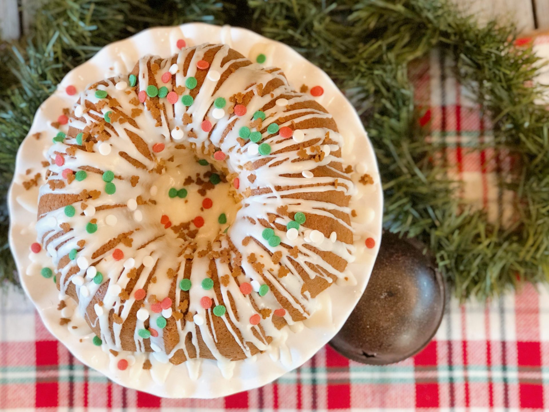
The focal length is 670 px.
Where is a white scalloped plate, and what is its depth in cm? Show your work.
Pixel: (329, 297)
Endpoints: (104, 48), (288, 369)
Apparent size = √((288 - 104)² + (369 - 48)²) = 370 px
True size ≈ 29.8 cm
Depth = focal length · true size / apparent size = 670 · 29.8 / 370 = 54.0 cm
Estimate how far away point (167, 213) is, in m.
0.544
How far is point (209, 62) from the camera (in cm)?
49.6
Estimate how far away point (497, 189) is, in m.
0.635
